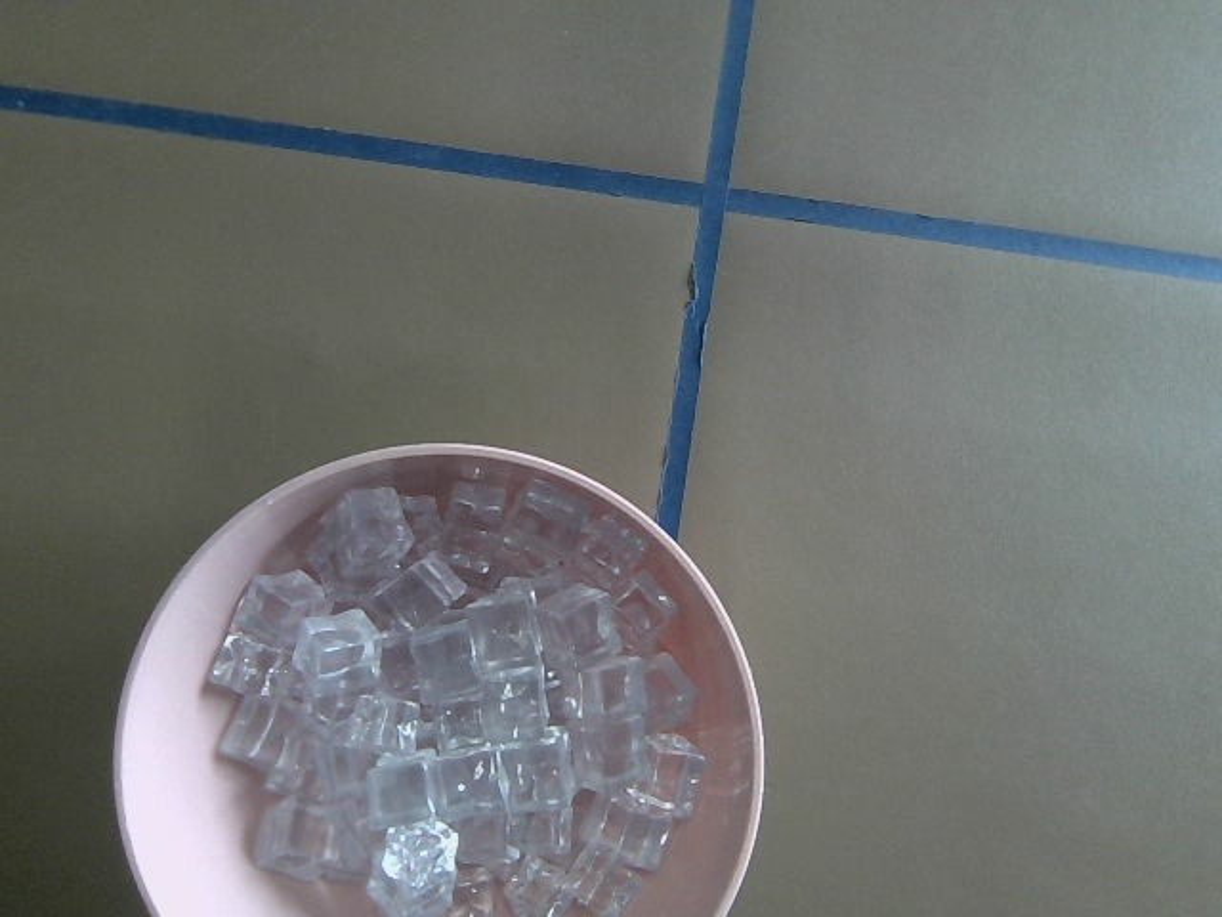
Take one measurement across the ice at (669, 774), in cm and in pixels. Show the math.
Actual size ≈ 2.7 cm
Edges: (657, 807), (684, 737)
Apparent size = sqrt((684 - 657)^2 + (807 - 737)^2) = 75 px
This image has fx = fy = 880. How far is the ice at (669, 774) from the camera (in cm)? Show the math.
Depth = focal length * actual size / apparent size = 880 * 2.7 / 75 = 31.7 cm
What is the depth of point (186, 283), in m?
0.369
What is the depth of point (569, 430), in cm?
37.4
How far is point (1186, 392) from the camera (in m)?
0.380
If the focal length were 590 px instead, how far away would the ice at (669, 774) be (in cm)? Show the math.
Depth = focal length * actual size / apparent size = 590 * 2.7 / 75 = 21.2 cm
